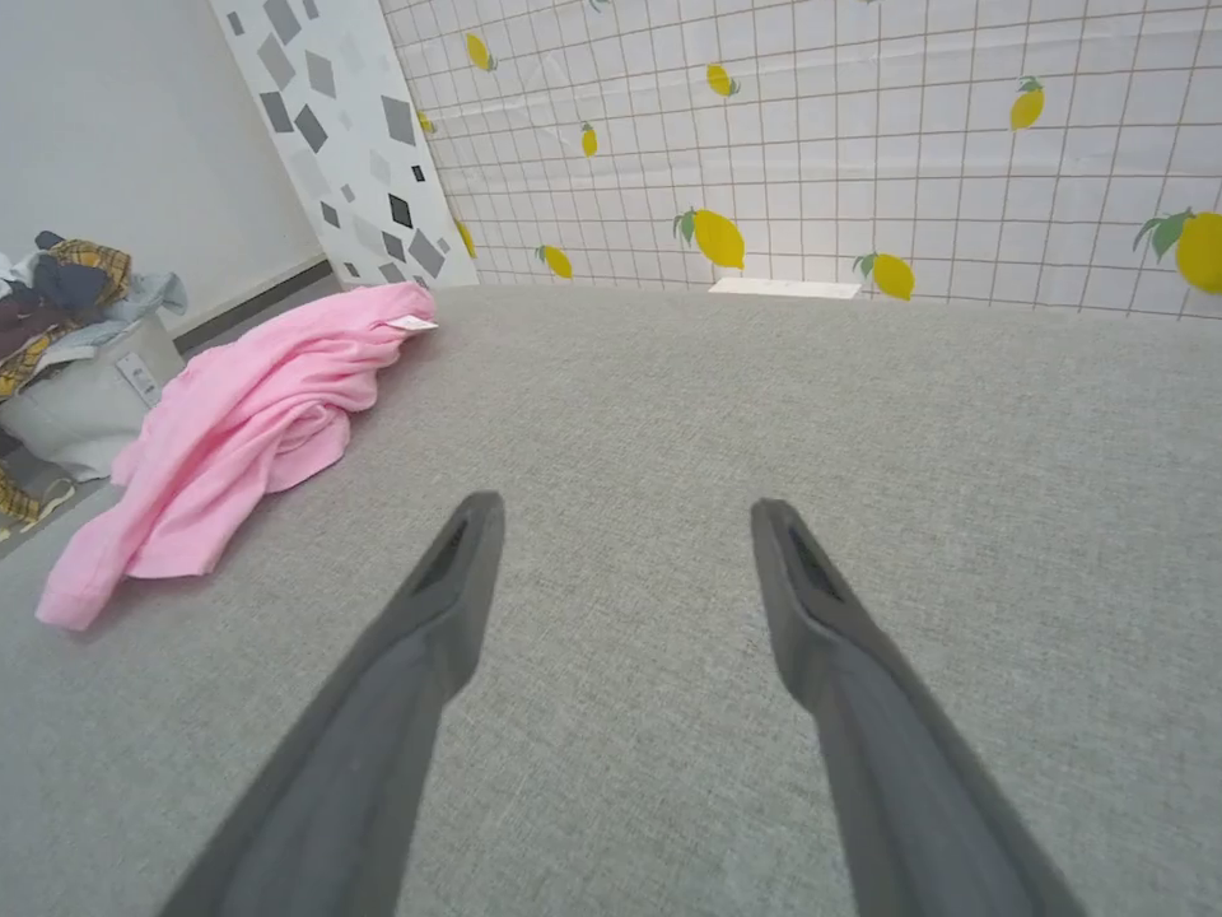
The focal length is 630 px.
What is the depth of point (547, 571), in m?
0.244
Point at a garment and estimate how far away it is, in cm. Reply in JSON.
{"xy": [245, 428], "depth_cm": 32.3}
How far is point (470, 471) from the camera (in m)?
0.310
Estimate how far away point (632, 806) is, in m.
0.170
